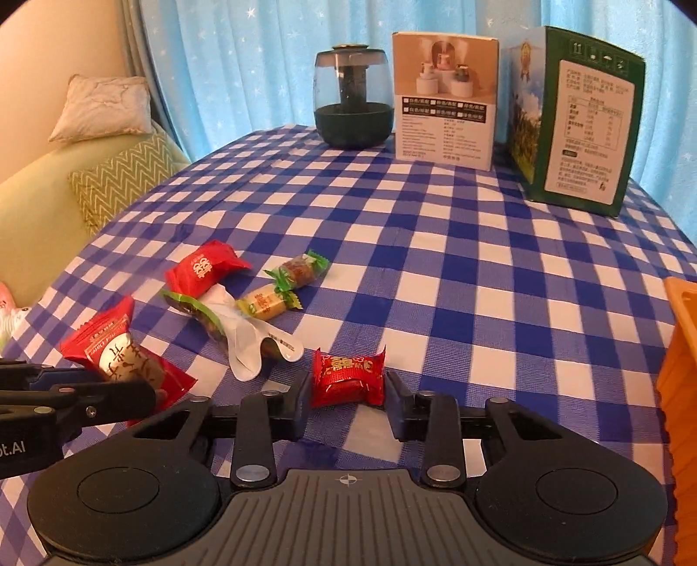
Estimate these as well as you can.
Operator: What is the distance between the camera and point (406, 94) (mm)? Digits only.
Robot: 355
Operator: What is the distance between the camera and point (512, 420) (mm)? Digits only.
Robot: 79
Operator: What is the distance between the camera and point (302, 398) (mm)? Digits only.
Robot: 105
Operator: What is the distance between the camera and point (478, 190) (mm)? Digits only.
Robot: 328
Operator: What is the distance between the camera and point (624, 258) (mm)? Digits only.
Robot: 229
Operator: What is the distance between the camera and point (212, 194) (mm)? Digits only.
Robot: 380
Operator: Straight-line distance, point (624, 258) to point (406, 94) (mm)? Digits only.
Robot: 322
